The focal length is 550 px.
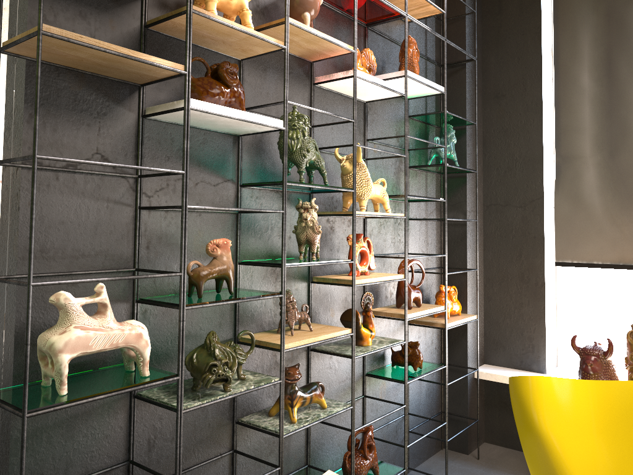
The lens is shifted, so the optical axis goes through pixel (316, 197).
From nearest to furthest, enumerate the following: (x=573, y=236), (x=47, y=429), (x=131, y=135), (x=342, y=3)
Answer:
(x=47, y=429) → (x=131, y=135) → (x=342, y=3) → (x=573, y=236)

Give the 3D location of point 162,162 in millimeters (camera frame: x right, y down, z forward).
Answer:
(-586, -132, 2077)

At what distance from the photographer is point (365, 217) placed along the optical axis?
10.3ft

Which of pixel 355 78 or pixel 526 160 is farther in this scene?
pixel 526 160

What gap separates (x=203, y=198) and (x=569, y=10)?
2.99 metres

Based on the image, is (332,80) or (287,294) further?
(332,80)

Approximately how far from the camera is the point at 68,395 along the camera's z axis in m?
1.55

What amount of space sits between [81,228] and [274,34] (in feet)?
3.86

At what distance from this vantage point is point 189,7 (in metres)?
1.86

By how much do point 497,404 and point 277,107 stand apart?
277cm

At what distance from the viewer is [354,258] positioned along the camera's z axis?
2.59 meters

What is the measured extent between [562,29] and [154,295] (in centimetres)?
328

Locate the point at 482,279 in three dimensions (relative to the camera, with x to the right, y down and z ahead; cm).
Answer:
(122, 60, 403)

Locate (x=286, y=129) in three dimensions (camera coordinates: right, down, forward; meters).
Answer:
(-0.12, -0.28, 2.23)

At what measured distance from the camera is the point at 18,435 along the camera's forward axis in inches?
64.9

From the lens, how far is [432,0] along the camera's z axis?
12.9 feet

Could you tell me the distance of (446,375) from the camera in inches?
131

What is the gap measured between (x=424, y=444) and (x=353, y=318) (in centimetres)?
163

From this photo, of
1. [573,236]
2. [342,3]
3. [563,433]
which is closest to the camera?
[563,433]

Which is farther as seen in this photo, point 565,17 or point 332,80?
point 565,17

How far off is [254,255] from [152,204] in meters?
0.58

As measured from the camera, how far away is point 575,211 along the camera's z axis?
367cm

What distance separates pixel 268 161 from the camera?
254 cm
